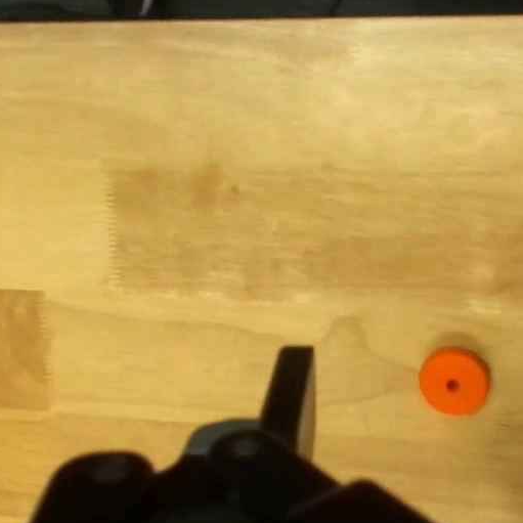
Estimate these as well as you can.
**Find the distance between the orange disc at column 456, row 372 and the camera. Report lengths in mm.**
398 mm

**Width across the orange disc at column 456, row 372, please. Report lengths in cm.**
3.7 cm

